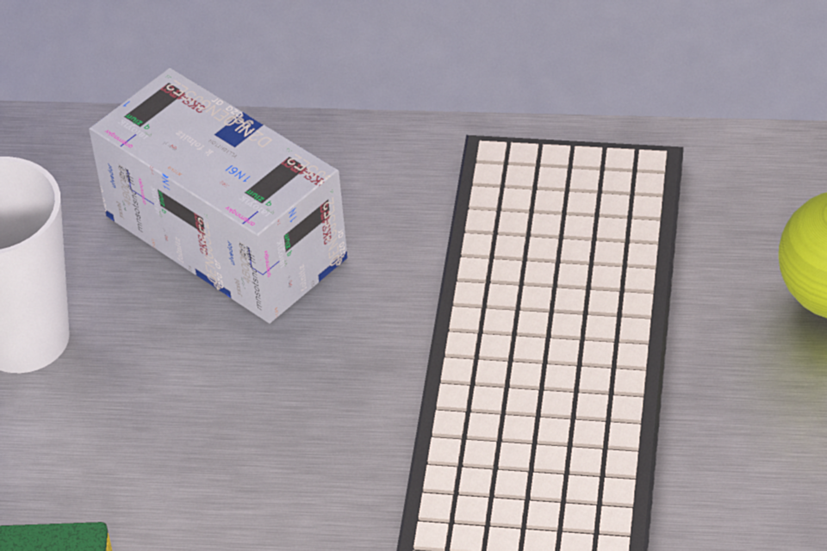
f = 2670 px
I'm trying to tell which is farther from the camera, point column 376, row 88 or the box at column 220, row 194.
point column 376, row 88
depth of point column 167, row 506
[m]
1.44
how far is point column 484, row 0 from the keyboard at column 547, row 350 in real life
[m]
1.49
